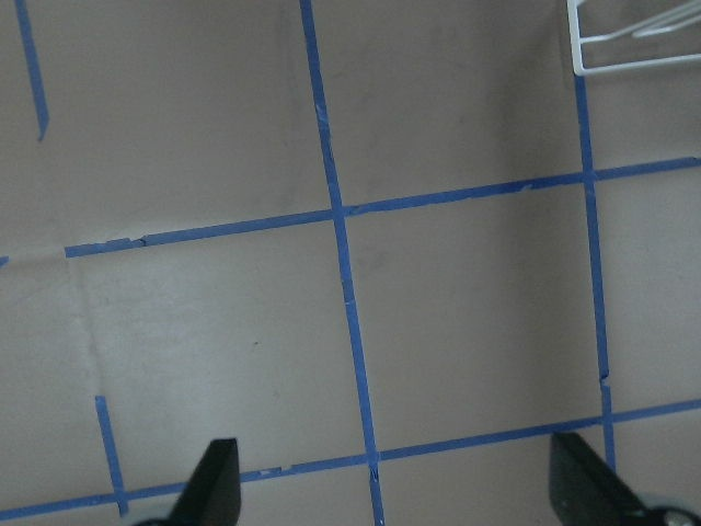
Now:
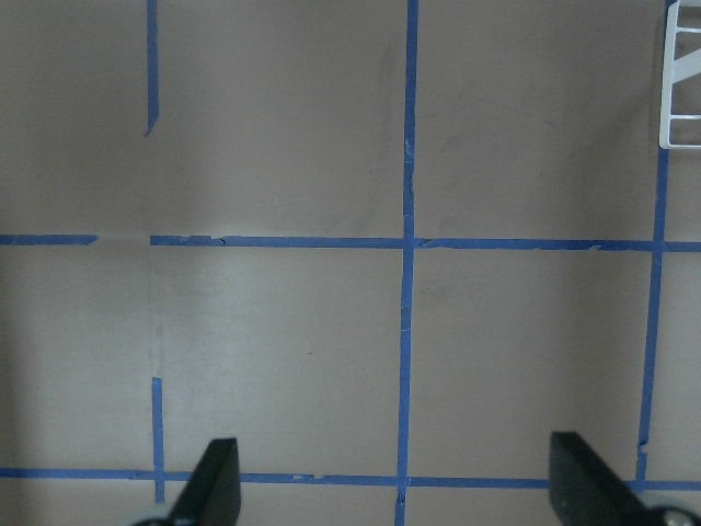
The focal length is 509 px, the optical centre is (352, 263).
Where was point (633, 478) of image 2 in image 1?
[600, 413]
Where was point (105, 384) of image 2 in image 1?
[45, 412]
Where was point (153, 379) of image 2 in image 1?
[96, 398]
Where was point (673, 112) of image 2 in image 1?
[582, 35]
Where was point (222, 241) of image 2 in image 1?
[143, 241]
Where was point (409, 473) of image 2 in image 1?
[378, 448]
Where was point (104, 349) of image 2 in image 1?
[37, 375]
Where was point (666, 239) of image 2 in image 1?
[596, 168]
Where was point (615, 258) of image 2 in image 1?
[548, 194]
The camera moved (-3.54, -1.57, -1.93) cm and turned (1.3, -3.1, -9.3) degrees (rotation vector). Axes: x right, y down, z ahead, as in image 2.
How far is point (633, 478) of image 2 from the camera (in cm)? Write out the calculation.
Match in image 1: (600, 413)
Lens distortion: small
Corrected for the turn = (600, 413) rotated by (-1.3, 3.1, 9.3) degrees = (607, 472)
Disparity in x = 607 - 633 = -26 px
Pixels from centre = 607 - 352 = 255 px
Depth = (focal length · move right - pixels from centre · move ahead) / disparity = (509 · (-3.54) - 255 · (-1.93)) / (-26) = (-1801.86 - (-492.15)) / (-26) = -1309.71 / (-26) = 50.4 cm
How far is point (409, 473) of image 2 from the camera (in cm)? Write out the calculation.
Match in image 1: (378, 448)
Lens distortion: small
Corrected for the turn = (378, 448) rotated by (-1.3, 3.1, 9.3) degrees = (374, 466)
Disparity in x = 374 - 409 = -35 px
Pixels from centre = 374 - 352 = 22 px
Depth = (focal length · move right - pixels from centre · move ahead) / disparity = (509 · (-3.54) - 22 · (-1.93)) / (-35) = (-1801.86 - (-42.46)) / (-35) = -1759.4 / (-35) = 50.3 cm
